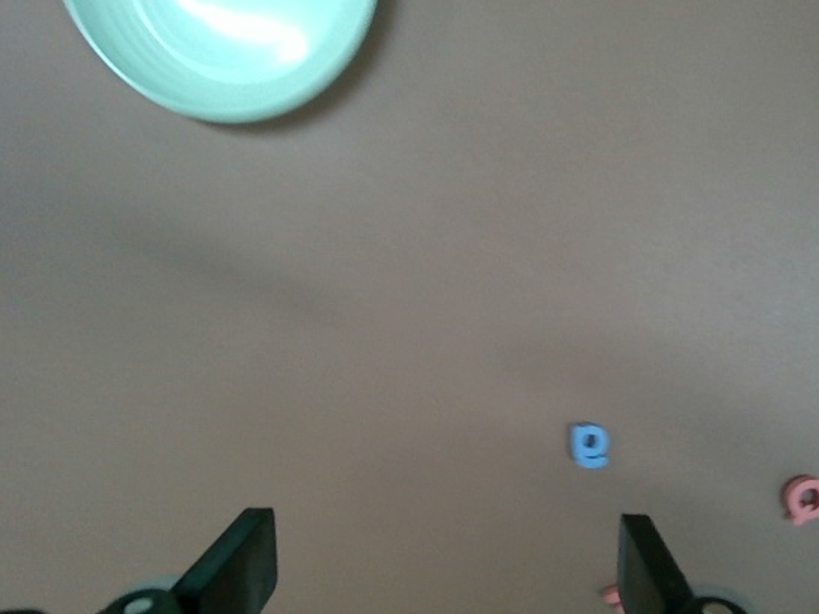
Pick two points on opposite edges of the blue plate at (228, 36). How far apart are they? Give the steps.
Physical size ~ 17.1 cm
Edge pixels: (86, 38), (362, 38)
Size in pixels = 362 - 86 = 276 px
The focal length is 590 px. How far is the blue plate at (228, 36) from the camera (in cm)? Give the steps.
Distance from the camera = focal length * physical size / size in pixels = 590 * 17.1 / 276 = 36.6 cm
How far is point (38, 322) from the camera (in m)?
0.42
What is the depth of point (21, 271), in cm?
41.0
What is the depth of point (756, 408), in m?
0.43
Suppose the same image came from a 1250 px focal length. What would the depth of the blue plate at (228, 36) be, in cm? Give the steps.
Distance from the camera = focal length * physical size / size in pixels = 1250 * 17.1 / 276 = 77.4 cm
